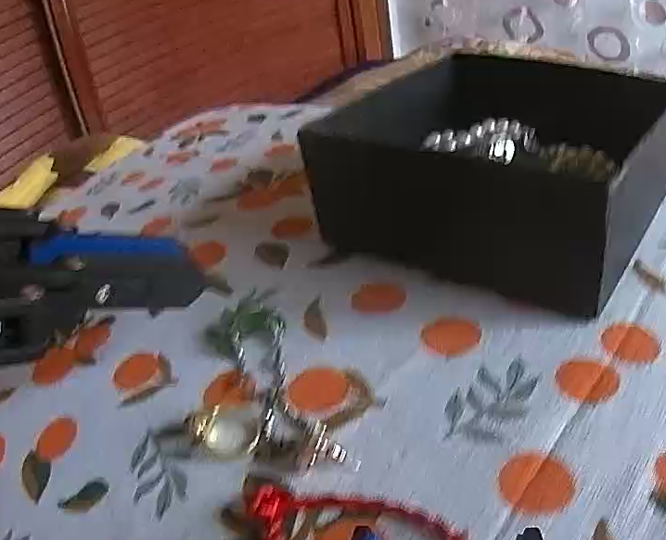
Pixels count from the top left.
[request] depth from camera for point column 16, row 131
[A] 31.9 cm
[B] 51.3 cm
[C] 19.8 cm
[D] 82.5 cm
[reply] [D]
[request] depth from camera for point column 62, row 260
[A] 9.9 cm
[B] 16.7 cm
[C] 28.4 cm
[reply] [B]
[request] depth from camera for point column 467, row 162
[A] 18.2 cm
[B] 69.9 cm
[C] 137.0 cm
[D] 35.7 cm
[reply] [A]
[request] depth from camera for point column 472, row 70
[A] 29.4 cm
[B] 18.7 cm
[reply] [A]
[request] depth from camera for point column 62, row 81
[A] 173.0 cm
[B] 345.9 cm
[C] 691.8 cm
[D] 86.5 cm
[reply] [D]
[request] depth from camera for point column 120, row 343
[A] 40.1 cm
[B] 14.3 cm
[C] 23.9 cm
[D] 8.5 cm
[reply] [C]
